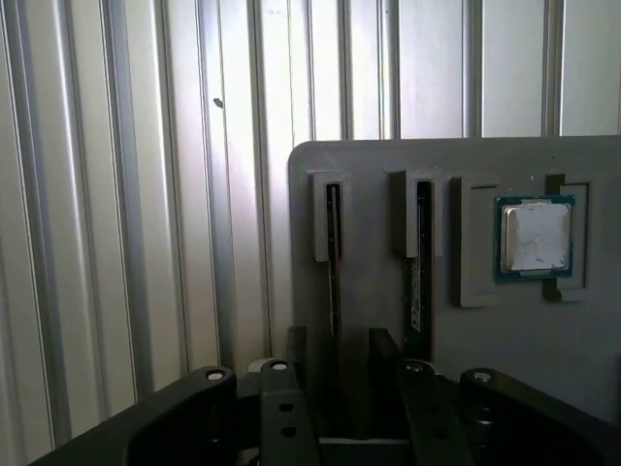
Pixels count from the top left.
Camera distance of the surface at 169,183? Approx. 6.8 in
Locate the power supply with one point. I don't see any power supply in this image.
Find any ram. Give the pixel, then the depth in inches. 333,251, 6.5 in
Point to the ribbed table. 116,194
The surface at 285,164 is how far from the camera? Approx. 6.9 in
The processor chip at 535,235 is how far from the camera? Approx. 6.5 in
